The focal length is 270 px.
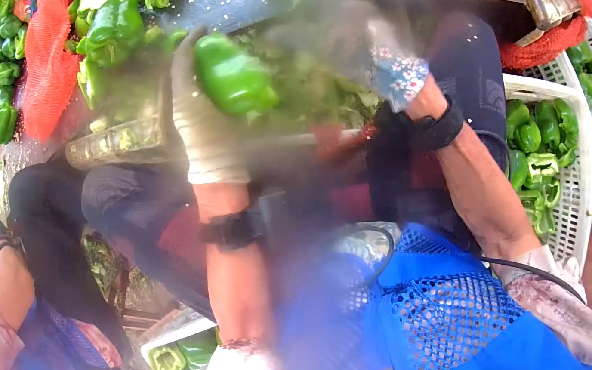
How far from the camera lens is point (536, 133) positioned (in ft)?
1.20

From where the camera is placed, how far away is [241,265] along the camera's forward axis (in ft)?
0.86

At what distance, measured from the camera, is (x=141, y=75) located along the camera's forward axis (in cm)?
32.6

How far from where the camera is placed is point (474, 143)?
20.2 centimetres

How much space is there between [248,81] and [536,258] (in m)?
0.31

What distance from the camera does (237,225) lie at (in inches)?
10.17

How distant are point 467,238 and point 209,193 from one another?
303 mm

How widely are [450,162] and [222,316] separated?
0.933ft

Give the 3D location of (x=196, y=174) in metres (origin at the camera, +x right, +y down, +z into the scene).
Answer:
(-0.091, -0.011, 0.232)

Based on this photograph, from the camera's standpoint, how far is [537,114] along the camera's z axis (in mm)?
385

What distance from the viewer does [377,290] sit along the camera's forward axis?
0.790 feet

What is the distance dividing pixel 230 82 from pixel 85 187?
252 millimetres

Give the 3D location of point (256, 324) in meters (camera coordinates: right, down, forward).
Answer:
(-0.046, 0.157, 0.269)

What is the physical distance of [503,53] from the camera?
1.247 ft

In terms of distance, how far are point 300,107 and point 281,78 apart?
0.236 ft

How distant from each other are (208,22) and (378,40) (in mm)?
238

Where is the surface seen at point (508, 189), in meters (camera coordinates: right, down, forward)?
(0.210, -0.001, 0.200)

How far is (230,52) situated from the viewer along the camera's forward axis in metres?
0.22
